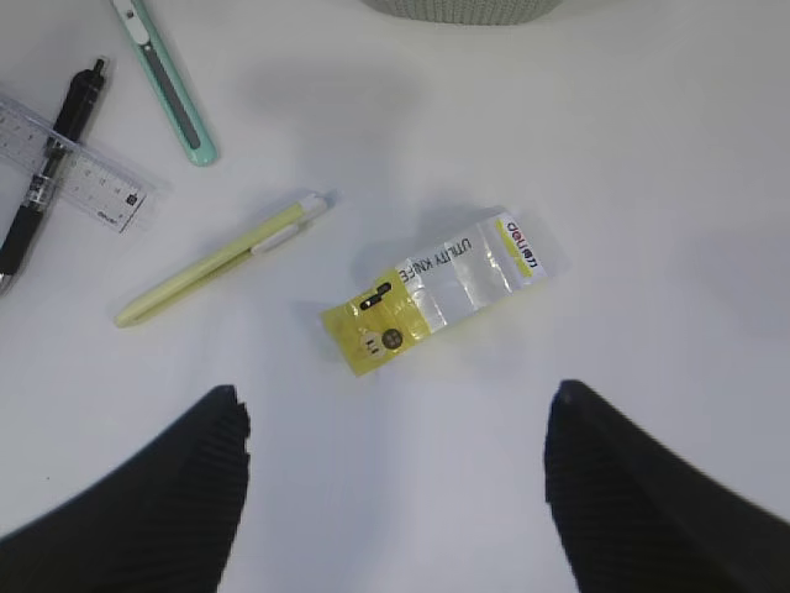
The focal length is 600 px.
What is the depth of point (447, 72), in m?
0.346
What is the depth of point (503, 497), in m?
0.312
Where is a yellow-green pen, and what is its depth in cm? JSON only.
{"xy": [284, 225], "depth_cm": 32.4}
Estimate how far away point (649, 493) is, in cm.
7.9
